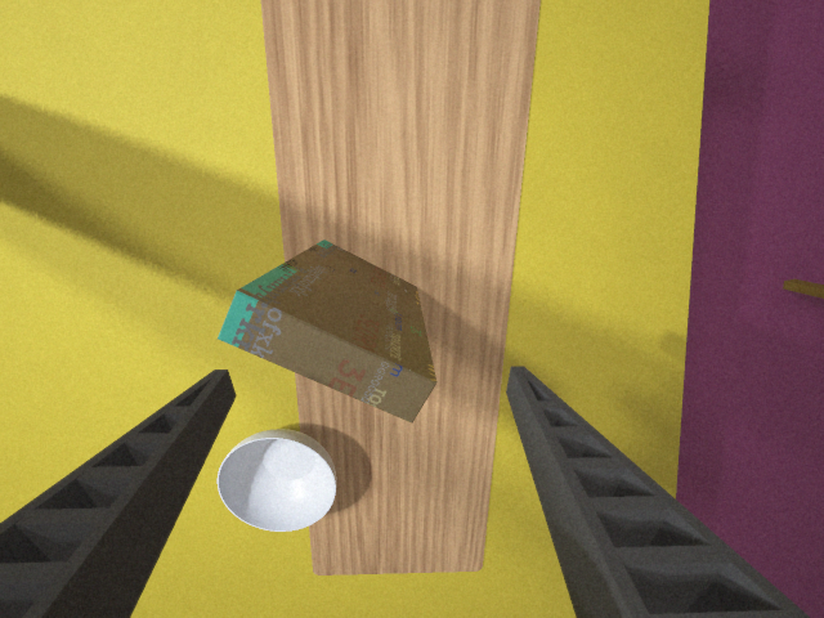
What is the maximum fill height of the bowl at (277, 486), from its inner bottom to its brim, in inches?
1.5
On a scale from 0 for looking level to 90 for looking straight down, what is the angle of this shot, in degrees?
72
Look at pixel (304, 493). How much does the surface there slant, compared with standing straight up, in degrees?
48
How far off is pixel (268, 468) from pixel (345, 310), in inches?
11.0
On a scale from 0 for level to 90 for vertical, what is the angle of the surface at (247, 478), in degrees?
44
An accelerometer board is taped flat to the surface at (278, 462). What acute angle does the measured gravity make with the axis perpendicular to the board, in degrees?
0
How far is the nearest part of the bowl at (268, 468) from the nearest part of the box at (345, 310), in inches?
5.7
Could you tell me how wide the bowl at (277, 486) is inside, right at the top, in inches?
4.2
